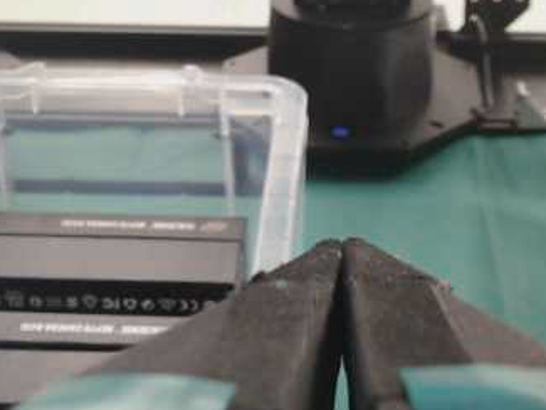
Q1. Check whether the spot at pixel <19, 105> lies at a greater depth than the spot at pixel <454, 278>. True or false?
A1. False

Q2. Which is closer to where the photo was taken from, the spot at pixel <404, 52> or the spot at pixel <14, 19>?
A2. The spot at pixel <404, 52> is nearer.

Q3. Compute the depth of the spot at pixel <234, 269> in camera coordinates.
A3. It's 18.8 inches away.

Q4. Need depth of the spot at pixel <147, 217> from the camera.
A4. Looks like 19.8 inches.

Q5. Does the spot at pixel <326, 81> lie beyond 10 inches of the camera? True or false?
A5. True

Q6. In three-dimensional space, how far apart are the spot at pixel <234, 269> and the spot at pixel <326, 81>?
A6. 11.9 inches or so.

